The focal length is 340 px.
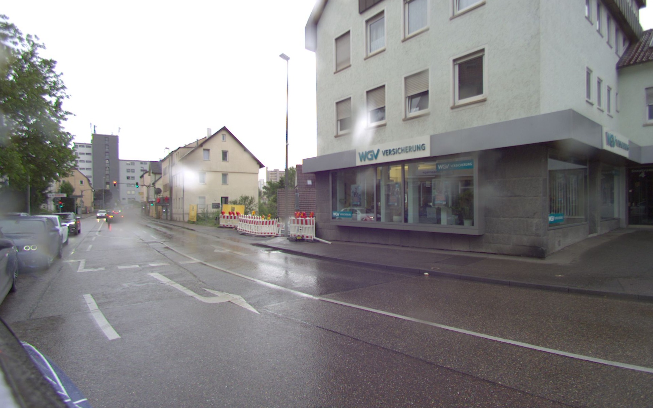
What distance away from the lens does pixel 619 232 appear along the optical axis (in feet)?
41.8

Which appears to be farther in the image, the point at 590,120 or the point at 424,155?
the point at 424,155

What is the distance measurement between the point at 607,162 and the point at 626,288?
523cm

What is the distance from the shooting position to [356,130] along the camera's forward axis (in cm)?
1411

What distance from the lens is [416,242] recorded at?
38.5 ft

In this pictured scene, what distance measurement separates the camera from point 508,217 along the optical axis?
30.8 ft

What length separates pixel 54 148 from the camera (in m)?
26.2

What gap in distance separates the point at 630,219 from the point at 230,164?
38648 millimetres

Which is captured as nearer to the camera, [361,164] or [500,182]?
[500,182]

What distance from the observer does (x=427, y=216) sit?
1279 cm

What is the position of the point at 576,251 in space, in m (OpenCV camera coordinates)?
(6.92, 1.28, 9.19)

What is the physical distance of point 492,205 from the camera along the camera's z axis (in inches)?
381

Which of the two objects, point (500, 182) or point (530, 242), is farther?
point (500, 182)

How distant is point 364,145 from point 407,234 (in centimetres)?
396

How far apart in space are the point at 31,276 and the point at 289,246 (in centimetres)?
816

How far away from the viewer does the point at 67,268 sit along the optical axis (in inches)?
368

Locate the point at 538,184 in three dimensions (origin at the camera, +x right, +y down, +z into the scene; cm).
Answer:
(563, -47, 880)

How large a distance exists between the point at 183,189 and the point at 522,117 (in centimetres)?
3849

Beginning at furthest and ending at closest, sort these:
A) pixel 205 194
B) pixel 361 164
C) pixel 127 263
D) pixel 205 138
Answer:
1. pixel 205 138
2. pixel 205 194
3. pixel 361 164
4. pixel 127 263

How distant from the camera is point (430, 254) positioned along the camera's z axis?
10570 mm

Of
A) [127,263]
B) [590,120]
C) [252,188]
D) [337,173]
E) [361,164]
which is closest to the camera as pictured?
[590,120]

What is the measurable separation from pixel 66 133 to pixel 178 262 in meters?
20.2

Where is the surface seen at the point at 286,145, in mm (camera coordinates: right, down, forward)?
(-1946, -3174, 19189)
